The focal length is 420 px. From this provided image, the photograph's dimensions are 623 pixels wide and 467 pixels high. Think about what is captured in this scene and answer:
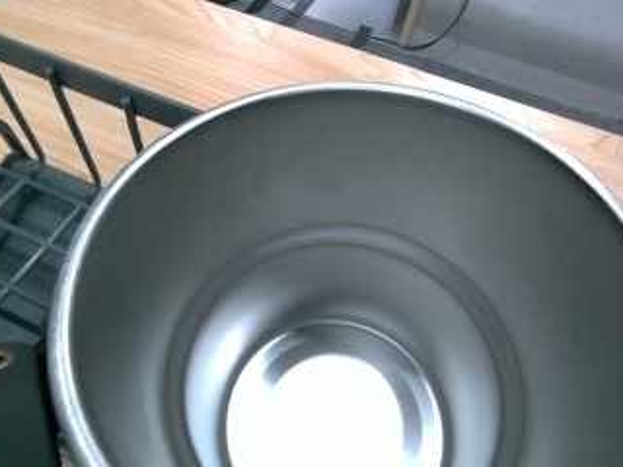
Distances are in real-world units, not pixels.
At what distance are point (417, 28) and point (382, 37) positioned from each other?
0.165m

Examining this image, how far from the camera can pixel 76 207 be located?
164 millimetres

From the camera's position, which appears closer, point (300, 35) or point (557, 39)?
point (300, 35)

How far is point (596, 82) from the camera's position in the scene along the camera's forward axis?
1.540 meters

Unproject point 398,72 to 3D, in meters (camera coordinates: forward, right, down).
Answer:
(0.309, 0.063, -0.117)

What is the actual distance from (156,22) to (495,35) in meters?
1.664

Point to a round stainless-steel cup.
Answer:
[370, 292]

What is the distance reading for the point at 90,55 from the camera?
0.922ft

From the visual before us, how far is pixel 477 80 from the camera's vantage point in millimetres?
1464

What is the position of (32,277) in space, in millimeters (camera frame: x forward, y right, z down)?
(157, -107, 17)

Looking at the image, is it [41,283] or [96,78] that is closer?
[96,78]

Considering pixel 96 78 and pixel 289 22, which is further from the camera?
pixel 289 22

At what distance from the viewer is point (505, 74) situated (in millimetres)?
1500

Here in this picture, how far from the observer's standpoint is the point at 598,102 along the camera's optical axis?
1480mm

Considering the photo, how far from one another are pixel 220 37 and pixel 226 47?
0.013 metres

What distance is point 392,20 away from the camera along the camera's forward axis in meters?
1.604

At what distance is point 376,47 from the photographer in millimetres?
1493

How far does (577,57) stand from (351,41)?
865 mm
